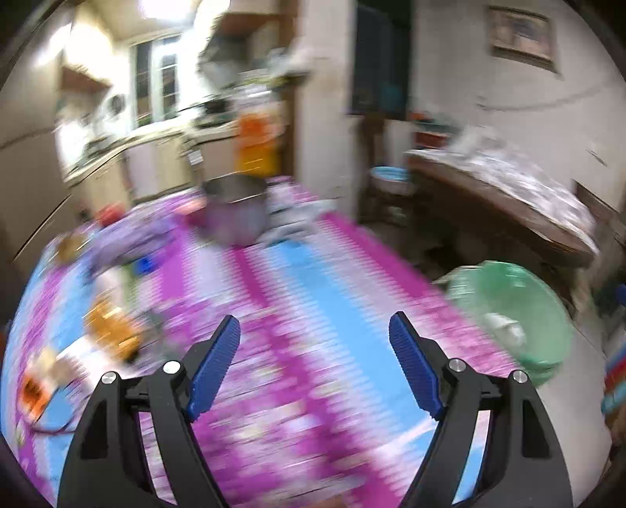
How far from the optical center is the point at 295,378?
0.696 ft

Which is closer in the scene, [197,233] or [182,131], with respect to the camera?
[197,233]

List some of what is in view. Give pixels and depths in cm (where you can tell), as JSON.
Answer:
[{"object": "table", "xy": [313, 281], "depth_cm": 32.9}, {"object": "orange-yellow wrapper", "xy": [112, 332]}, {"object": "orange container", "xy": [256, 144], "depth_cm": 45.8}]

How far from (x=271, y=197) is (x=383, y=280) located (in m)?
0.223

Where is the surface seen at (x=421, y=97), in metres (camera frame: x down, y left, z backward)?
(-1.467, -0.973, -1.660)

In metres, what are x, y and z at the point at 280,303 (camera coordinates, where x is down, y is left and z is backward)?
(0.055, 0.043, -0.292)

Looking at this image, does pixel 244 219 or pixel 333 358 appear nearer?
pixel 333 358

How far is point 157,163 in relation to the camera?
7.262 ft

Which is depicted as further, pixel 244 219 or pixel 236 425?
pixel 244 219

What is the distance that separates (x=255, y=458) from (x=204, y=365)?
148mm

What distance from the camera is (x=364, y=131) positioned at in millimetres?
1437

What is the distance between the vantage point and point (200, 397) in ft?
0.204

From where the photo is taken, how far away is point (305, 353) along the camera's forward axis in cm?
23.7

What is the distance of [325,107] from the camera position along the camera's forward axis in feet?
4.236

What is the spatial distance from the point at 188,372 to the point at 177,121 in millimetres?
3508

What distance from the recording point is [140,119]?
215.3cm

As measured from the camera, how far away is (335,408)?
0.189 metres
